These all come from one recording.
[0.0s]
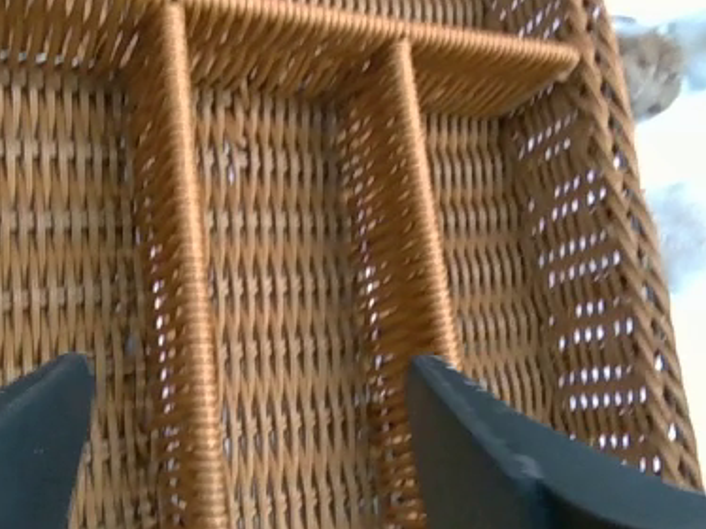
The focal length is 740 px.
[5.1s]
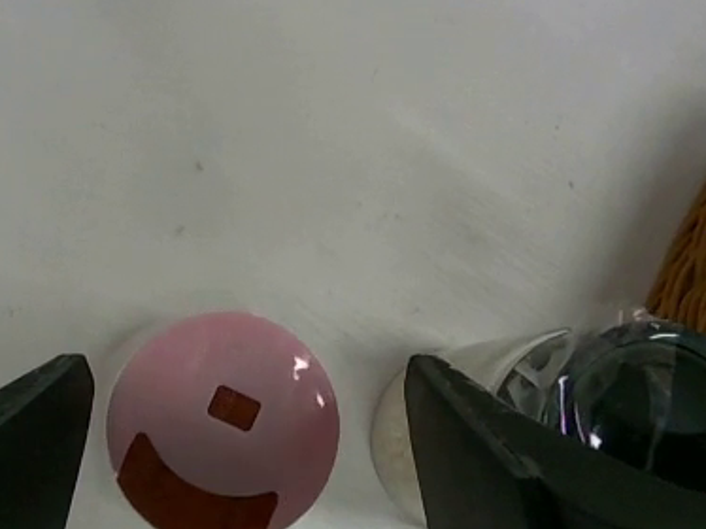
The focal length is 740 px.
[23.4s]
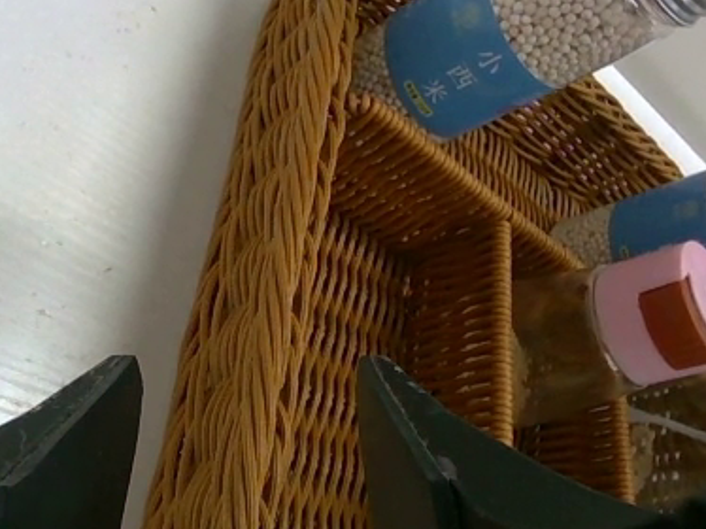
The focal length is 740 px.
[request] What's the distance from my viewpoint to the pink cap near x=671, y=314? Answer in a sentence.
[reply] In this image, the depth of the pink cap near x=671, y=314 is roughly 26.6 cm.
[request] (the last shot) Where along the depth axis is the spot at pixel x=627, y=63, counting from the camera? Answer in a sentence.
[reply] The depth of the spot at pixel x=627, y=63 is 65.5 cm.
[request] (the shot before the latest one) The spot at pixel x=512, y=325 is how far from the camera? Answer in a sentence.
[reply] The depth of the spot at pixel x=512, y=325 is 28.3 cm.
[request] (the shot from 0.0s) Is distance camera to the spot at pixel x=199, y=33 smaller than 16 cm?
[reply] No.
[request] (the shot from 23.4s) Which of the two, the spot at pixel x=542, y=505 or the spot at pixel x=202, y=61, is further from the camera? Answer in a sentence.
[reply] Comparing how far the spot at pixel x=542, y=505 and the spot at pixel x=202, y=61 are from the camera, the farther is the spot at pixel x=202, y=61.
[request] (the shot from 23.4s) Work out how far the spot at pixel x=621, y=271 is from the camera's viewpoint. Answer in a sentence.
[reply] The distance between the lens and the spot at pixel x=621, y=271 is 28.4 cm.
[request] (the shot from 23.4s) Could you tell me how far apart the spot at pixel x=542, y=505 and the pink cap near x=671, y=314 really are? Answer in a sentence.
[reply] Taking depth into account, the spot at pixel x=542, y=505 and the pink cap near x=671, y=314 are 21.0 cm apart.
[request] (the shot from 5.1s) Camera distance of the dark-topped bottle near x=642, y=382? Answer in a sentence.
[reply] Seen from the camera, the dark-topped bottle near x=642, y=382 lies at a depth of 16.5 cm.
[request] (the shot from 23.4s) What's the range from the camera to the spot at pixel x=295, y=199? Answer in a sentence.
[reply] Relative to the camera, the spot at pixel x=295, y=199 sits at a depth of 22.1 cm.
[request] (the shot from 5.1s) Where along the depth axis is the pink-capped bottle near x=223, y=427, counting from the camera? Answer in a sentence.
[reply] The range from the camera to the pink-capped bottle near x=223, y=427 is 14.0 cm.
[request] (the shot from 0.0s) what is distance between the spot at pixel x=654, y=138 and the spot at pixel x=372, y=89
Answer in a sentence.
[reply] The spot at pixel x=654, y=138 and the spot at pixel x=372, y=89 sit about 21.4 cm from each other.
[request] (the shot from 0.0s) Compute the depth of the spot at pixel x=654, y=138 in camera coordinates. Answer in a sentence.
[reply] The depth of the spot at pixel x=654, y=138 is 42.1 cm.
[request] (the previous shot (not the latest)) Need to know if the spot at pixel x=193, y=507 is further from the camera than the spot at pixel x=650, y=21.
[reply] No.
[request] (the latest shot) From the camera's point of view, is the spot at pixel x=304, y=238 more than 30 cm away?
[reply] No.
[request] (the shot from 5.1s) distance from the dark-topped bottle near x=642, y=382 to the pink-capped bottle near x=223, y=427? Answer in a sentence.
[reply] Between the dark-topped bottle near x=642, y=382 and the pink-capped bottle near x=223, y=427, the distance is 9.1 cm.
